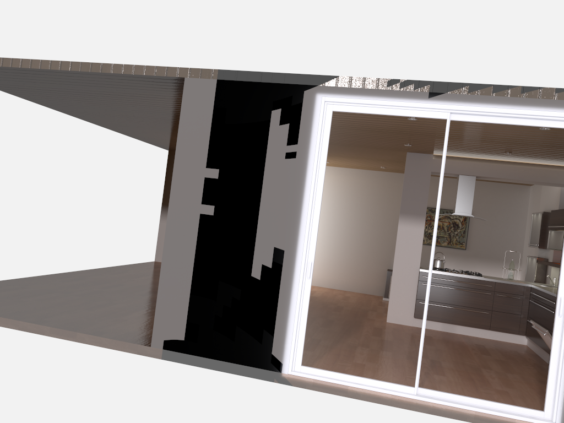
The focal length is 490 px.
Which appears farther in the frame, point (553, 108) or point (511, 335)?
point (511, 335)

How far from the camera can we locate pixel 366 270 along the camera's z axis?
10.7 meters

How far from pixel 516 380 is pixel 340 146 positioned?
428 centimetres

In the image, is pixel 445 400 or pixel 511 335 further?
pixel 511 335

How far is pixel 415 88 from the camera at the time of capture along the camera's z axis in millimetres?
4366

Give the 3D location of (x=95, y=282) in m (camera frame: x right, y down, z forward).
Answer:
(-3.07, 1.16, 8.01)

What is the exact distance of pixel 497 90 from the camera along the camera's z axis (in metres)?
4.21

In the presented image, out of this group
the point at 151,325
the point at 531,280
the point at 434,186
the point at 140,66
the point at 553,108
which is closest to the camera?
the point at 553,108

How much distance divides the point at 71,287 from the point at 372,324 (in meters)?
4.57

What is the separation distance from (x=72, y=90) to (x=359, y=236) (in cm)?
664

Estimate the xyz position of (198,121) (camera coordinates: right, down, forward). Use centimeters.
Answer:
(-83, -89, 482)

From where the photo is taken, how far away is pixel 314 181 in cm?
454

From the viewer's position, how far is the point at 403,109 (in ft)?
14.5

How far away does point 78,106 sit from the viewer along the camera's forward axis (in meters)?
7.23

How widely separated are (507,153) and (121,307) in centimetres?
564

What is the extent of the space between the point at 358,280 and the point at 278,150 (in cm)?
665

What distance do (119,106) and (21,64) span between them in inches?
64.1

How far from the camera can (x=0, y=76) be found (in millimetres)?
5867

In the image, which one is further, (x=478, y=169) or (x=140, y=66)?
(x=478, y=169)

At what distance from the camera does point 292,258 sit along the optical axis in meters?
4.56

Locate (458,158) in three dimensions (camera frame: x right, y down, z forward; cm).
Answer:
(274, -82, 757)

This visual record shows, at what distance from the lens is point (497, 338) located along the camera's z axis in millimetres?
7322

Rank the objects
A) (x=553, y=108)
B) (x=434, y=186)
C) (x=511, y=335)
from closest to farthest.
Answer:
(x=553, y=108) < (x=511, y=335) < (x=434, y=186)
